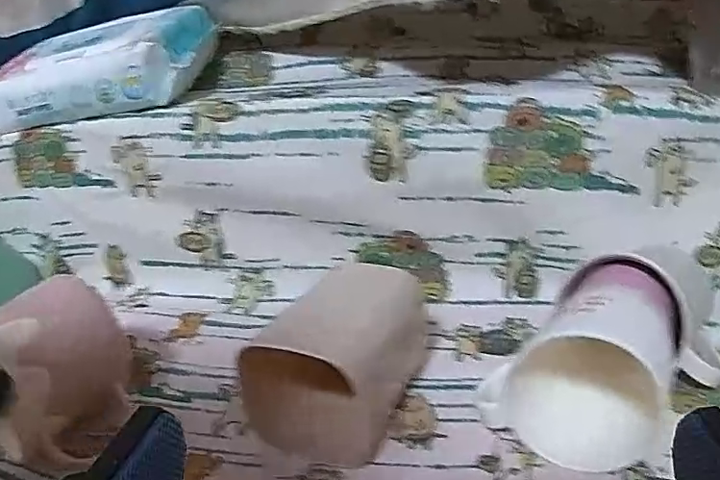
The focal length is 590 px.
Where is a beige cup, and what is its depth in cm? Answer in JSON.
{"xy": [326, 416], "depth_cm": 28.9}
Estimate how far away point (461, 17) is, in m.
0.513
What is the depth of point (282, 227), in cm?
43.0
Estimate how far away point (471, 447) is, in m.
0.294
